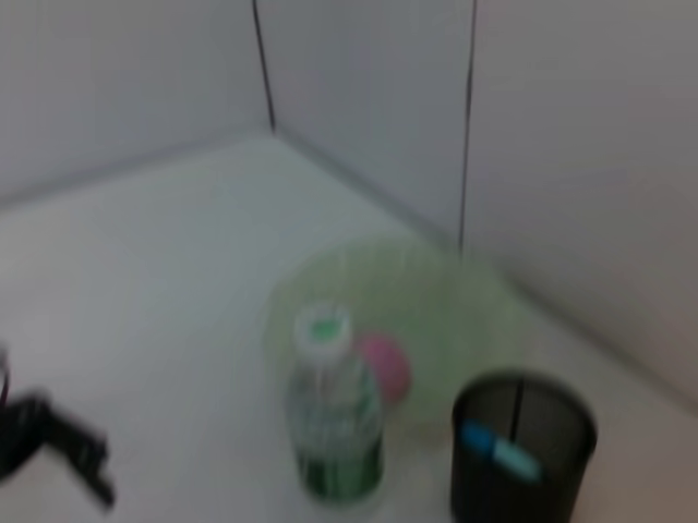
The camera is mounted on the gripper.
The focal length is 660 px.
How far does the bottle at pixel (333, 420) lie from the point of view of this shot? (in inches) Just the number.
15.6
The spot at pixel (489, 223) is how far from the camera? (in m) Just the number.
0.647
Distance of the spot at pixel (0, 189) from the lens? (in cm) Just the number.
81.5
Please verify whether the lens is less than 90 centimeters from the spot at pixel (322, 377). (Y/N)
Y.
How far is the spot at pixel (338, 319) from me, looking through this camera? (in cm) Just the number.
35.7
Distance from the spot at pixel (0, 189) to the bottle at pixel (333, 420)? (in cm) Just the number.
62.2
